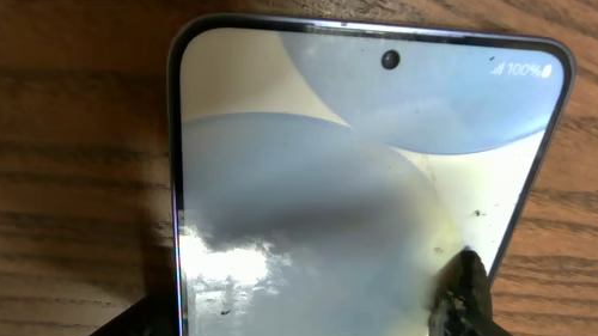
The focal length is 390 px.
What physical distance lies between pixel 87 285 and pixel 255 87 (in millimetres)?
61

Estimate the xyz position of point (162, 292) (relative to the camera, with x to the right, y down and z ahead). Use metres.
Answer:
(-0.033, 0.030, 0.092)

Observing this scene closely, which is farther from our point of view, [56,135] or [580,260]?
[580,260]

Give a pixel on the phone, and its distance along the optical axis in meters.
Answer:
[366,176], 0.084 meters

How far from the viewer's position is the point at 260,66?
0.235 feet

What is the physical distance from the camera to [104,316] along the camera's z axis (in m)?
0.093

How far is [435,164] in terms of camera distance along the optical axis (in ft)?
0.282

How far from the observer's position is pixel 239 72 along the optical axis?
72 mm

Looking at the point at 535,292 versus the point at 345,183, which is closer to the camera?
the point at 345,183

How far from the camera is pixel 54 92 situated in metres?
0.070

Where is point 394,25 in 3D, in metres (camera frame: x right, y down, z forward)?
(0.018, -0.027, 0.074)

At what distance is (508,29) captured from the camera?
3.18 inches

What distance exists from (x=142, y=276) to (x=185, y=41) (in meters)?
0.055

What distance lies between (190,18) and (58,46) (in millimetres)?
24

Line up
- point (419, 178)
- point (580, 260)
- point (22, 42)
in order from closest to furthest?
point (22, 42) < point (419, 178) < point (580, 260)

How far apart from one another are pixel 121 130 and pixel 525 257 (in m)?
0.108

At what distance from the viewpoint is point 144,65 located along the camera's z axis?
0.071 meters

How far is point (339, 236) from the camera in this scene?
0.290 ft
